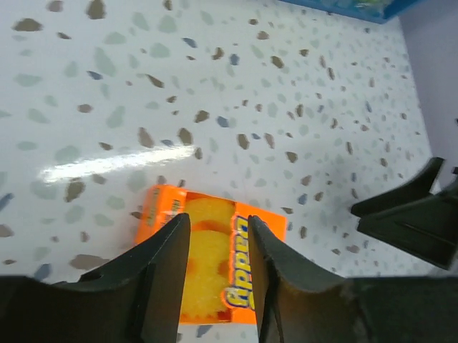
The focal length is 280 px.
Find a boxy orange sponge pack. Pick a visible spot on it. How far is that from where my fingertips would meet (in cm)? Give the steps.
Where the fingertips would meet: pixel (218, 219), depth ≈ 14.8 cm
Boxy orange sponge pack: pixel (218, 289), depth ≈ 23.6 cm
Forward = object depth - fingertip depth = 23.6 - 14.8 = 8.8 cm
Right of the fingertips ≈ -0.5 cm
Down from the fingertips ≈ 7.4 cm
Total distance = sqrt(forward^2 + right^2 + down^2) = sqrt(8.8^2 + (-0.5)^2 + 7.4^2) = 11.5 cm
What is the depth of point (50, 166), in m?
0.214
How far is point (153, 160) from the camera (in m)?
0.260
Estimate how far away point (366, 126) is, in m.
0.469
